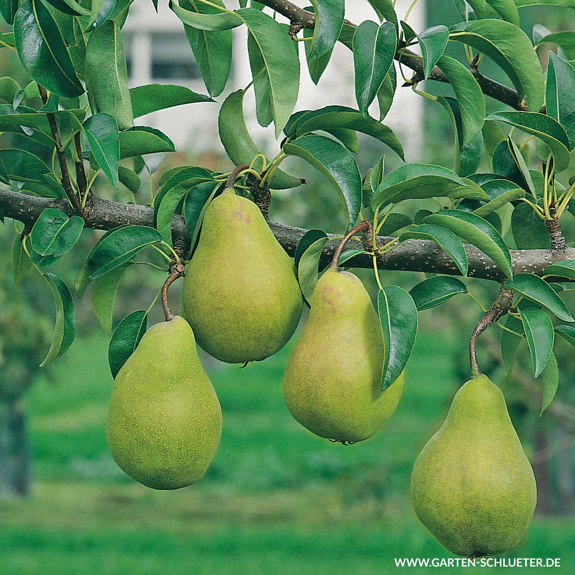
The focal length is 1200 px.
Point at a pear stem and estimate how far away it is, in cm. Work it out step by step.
Pixel: (486, 322)
Opposite edges: (471, 377), (507, 289)
Apparent size = sqrt((507 - 471)**2 + (377 - 289)**2) = 95 px
True size ~ 5.8 cm
Depth = focal length * true size / apparent size = 1200 * 5.8 / 95 = 73.3 cm
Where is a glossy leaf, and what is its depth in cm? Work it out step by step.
Pixel: (423, 184)
Opposite edges: (379, 186), (476, 184)
Apparent size = sqrt((476 - 379)**2 + (186 - 184)**2) = 97 px
True size ~ 5.7 cm
Depth = focal length * true size / apparent size = 1200 * 5.7 / 97 = 70.5 cm
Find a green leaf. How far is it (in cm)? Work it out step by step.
Pixel: (276, 63)
Opposite edges: (258, 10), (286, 123)
Apparent size = sqrt((286 - 258)**2 + (123 - 10)**2) = 116 px
True size ~ 6.8 cm
Depth = focal length * true size / apparent size = 1200 * 6.8 / 116 = 70.3 cm
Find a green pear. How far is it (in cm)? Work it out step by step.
Pixel: (475, 475)
Opposite edges: (475, 555), (477, 375)
Apparent size = sqrt((477 - 475)**2 + (555 - 375)**2) = 180 px
True size ~ 10.5 cm
Depth = focal length * true size / apparent size = 1200 * 10.5 / 180 = 70.0 cm
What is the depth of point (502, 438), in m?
0.725
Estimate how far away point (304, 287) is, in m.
0.721
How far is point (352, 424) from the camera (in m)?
0.674
